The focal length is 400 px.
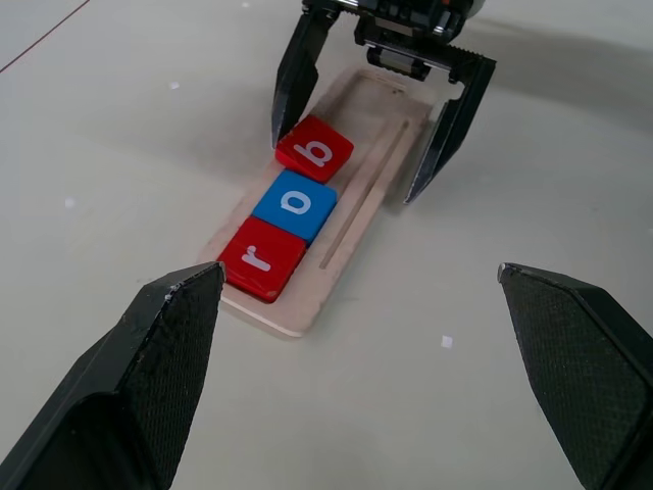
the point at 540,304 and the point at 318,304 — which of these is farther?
the point at 318,304

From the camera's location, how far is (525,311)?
90 mm

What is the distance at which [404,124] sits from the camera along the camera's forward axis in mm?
223

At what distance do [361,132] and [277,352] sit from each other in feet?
0.410

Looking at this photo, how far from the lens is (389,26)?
18.1cm

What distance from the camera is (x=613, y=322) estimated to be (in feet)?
0.222

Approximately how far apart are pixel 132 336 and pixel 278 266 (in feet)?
0.363

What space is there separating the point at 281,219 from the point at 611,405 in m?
0.143

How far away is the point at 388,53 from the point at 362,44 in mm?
15

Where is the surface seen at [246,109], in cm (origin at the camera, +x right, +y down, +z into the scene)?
(-4.3, -7.3, 21.7)

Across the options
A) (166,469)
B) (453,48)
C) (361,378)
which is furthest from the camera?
(453,48)

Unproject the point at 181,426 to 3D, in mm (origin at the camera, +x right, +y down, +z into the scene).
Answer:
(-27, 33, 74)

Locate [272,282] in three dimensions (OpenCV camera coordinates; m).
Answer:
(-0.022, 0.016, 0.171)

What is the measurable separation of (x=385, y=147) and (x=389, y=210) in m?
0.038

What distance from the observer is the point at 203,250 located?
0.176m

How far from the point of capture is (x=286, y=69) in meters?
0.197

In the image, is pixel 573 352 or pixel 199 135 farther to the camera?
pixel 199 135

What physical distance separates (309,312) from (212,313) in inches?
3.16

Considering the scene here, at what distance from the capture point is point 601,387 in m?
0.066

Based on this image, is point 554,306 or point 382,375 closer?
point 554,306

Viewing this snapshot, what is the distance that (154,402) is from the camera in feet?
0.211

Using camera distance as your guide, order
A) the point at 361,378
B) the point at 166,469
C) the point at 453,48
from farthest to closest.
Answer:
1. the point at 453,48
2. the point at 361,378
3. the point at 166,469

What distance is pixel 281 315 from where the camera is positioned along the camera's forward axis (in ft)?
0.550
